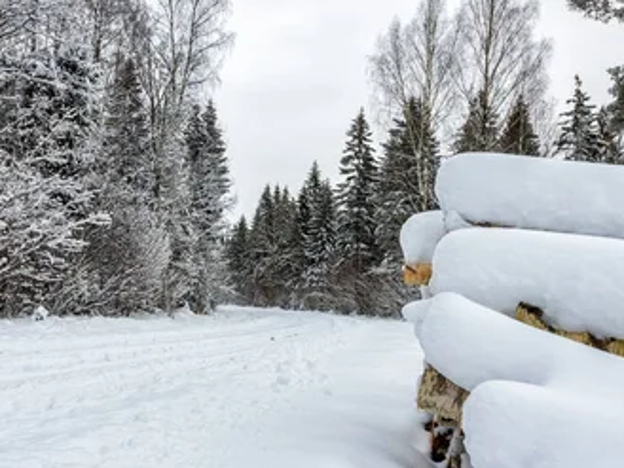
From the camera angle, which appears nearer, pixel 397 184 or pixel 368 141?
pixel 397 184

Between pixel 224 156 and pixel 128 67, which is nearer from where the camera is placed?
pixel 128 67

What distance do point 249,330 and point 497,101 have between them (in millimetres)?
8439

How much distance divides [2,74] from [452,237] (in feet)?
34.4

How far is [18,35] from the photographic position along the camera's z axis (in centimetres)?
1139

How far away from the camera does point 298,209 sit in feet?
108

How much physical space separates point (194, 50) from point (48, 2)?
5518 millimetres

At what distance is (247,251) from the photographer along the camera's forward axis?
131 ft

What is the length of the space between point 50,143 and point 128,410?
32.8ft

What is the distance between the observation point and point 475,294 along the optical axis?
2901 mm

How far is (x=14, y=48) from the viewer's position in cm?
1258

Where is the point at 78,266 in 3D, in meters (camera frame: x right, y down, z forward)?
(-5.24, 0.77, 11.06)

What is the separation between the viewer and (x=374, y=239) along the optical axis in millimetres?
24859

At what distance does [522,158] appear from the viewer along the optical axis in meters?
3.30

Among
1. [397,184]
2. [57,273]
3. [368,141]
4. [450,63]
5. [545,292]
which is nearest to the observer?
[545,292]

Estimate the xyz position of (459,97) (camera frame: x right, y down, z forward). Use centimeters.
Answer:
(390, -351, 1339)

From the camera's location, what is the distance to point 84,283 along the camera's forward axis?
418 inches

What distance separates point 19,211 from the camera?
8.05 meters

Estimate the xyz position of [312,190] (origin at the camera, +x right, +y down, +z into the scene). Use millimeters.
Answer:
(43, -2580, 31157)

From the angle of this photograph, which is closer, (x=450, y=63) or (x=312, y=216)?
(x=450, y=63)

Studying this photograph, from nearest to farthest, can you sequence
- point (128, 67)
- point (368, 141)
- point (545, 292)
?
point (545, 292)
point (128, 67)
point (368, 141)

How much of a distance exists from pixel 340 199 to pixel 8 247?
2017 cm

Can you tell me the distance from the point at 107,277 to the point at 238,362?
7205mm
